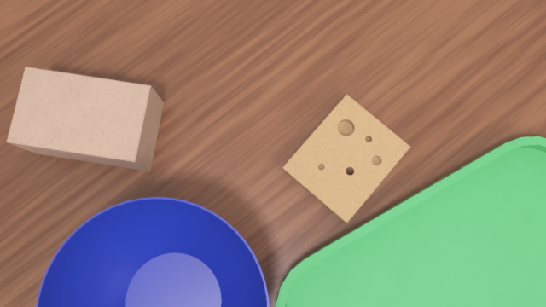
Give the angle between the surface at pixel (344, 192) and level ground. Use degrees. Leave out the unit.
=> 0
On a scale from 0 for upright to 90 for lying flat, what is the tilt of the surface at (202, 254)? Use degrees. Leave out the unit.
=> 45
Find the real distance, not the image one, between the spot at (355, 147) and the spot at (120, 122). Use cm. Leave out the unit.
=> 17
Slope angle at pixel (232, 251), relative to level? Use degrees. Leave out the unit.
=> 60
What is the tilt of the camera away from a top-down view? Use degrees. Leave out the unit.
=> 10
